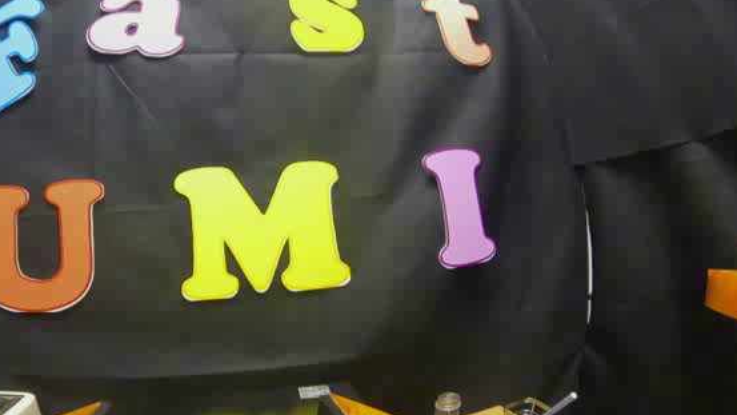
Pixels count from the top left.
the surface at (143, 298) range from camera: 0.695m.
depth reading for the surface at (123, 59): 0.745m.
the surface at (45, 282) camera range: 0.619m.
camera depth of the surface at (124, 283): 0.687m.
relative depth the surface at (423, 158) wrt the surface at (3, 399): 0.492m.
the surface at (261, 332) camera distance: 0.762m.
